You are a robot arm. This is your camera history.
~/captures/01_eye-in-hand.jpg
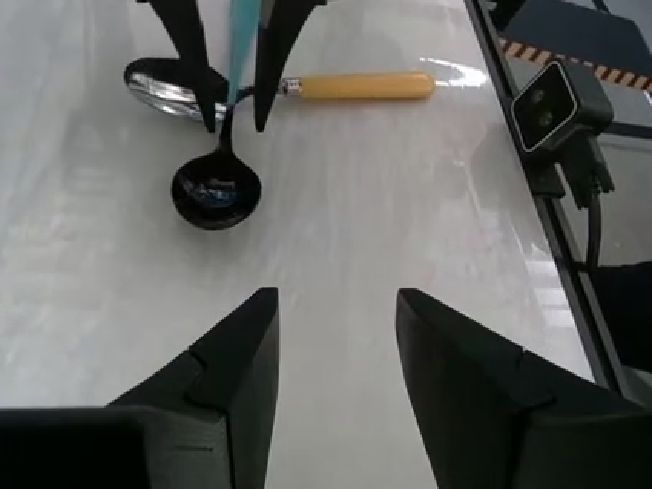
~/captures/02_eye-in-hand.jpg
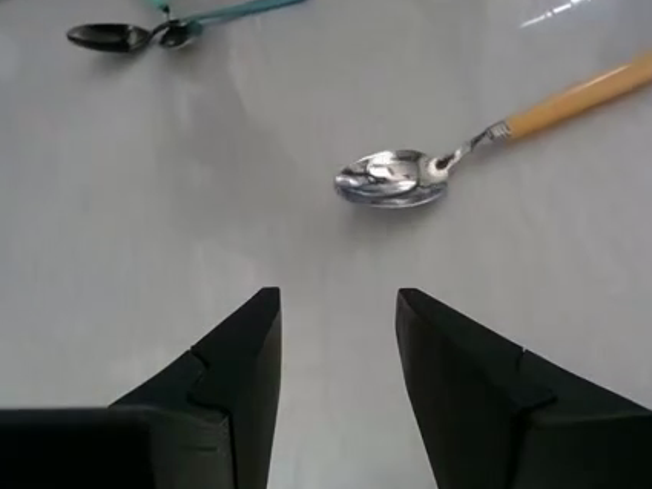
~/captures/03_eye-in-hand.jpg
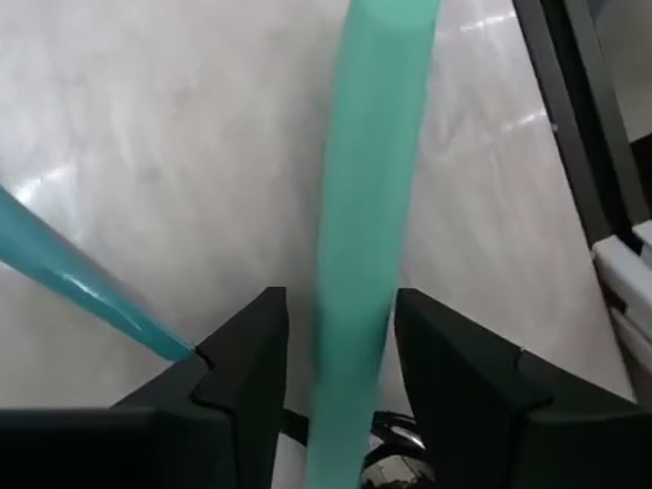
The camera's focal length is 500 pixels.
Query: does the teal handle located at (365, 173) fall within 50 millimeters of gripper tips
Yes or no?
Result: yes
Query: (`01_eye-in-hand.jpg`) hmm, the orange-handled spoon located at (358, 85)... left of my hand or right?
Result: right
